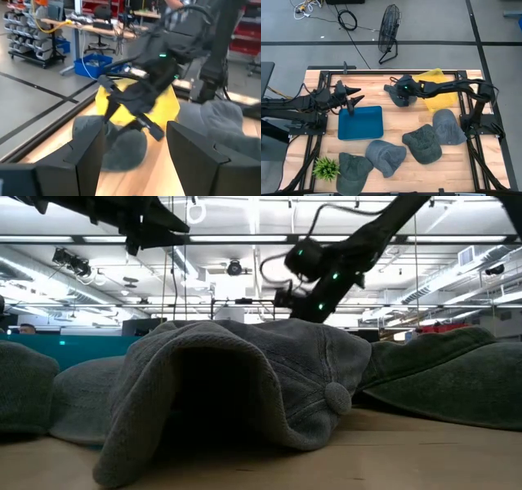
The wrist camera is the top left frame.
To line the gripper up with the cap at (122, 150) in its own frame, it must move 195 millimetres down.
Compared with the fingertips, the cap at (122, 150) sits off to the side by 8 millimetres left.
Projected onto the approach axis, the distance from the fingertips to the cap at (122, 150) comes to 251 millimetres.
